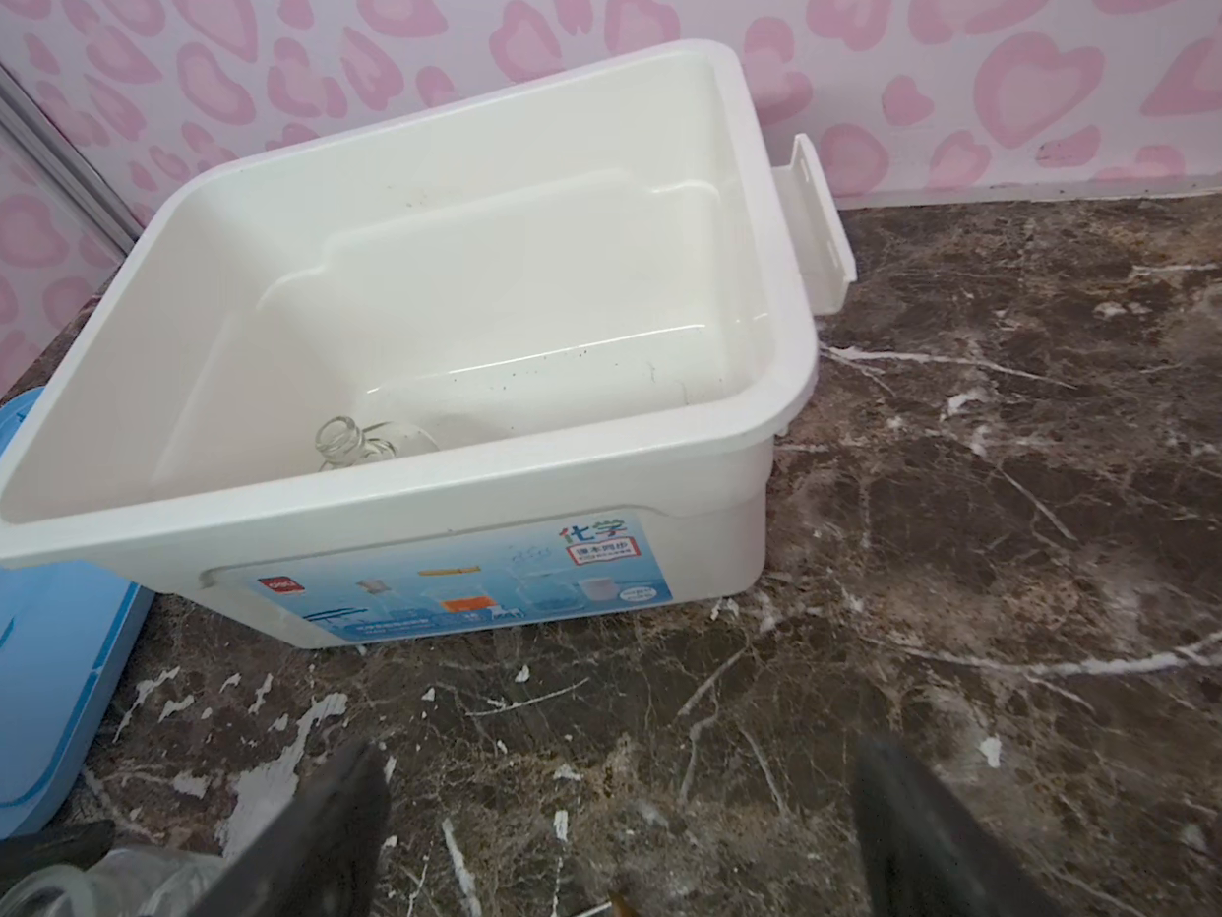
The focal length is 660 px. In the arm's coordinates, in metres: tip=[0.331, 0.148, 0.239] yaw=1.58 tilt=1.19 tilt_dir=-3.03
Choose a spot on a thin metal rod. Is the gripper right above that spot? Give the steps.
Thin metal rod: pixel (603, 907)
Spot straight below the gripper: (751, 915)
Gap right in the image ~ -0.061 m
Gap up in the image ~ 0.004 m
Image right, in the arm's axes = (cos(yaw), sin(yaw)) = (cos(1.58), sin(1.58)) = (-0.009, 1.000)
Image up, in the arm's axes = (-sin(yaw), cos(yaw)) = (-1.000, -0.009)
Move = gap right * image right + gap up * image up = -0.061 * (-0.009, 1.000) + 0.004 * (-1.000, -0.009) = (-0.003, -0.061) m
Goal = tip + move = (0.331, 0.148) + (-0.003, -0.061) = (0.328, 0.087) m
Length of the move = sqrt((-0.003)**2 + (-0.061)**2) = 0.061 m
Lined up (within 0.02 m)? 0.061 >= 0.02, so no
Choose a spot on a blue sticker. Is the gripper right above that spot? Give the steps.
Blue sticker: pixel (571, 568)
Spot straight below the gripper: (751, 915)
Gap right in the image ~ -0.057 m
Gap up in the image ~ 0.114 m
Image right, in the arm's axes = (cos(yaw), sin(yaw)) = (cos(1.58), sin(1.58)) = (-0.009, 1.000)
Image up, in the arm's axes = (-sin(yaw), cos(yaw)) = (-1.000, -0.009)
Move = gap right * image right + gap up * image up = -0.057 * (-0.009, 1.000) + 0.114 * (-1.000, -0.009) = (-0.113, -0.058) m
Goal = tip + move = (0.331, 0.148) + (-0.113, -0.058) = (0.218, 0.090) m
Length of the move = sqrt((-0.113)**2 + (-0.058)**2) = 0.127 m
Lined up (within 0.02 m)? 0.127 >= 0.02, so no
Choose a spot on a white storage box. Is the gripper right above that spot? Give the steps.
White storage box: pixel (537, 273)
Spot straight below the gripper: (751, 915)
Gap right in the image ~ -0.085 m
Gap up in the image ~ 0.310 m
Image right, in the arm's axes = (cos(yaw), sin(yaw)) = (cos(1.58), sin(1.58)) = (-0.009, 1.000)
Image up, in the arm's axes = (-sin(yaw), cos(yaw)) = (-1.000, -0.009)
Move = gap right * image right + gap up * image up = -0.085 * (-0.009, 1.000) + 0.310 * (-1.000, -0.009) = (-0.309, -0.088) m
Goal = tip + move = (0.331, 0.148) + (-0.309, -0.088) = (0.022, 0.060) m
Length of the move = sqrt((-0.309)**2 + (-0.088)**2) = 0.321 m
Lined up (within 0.02 m)? 0.321 >= 0.02, so no
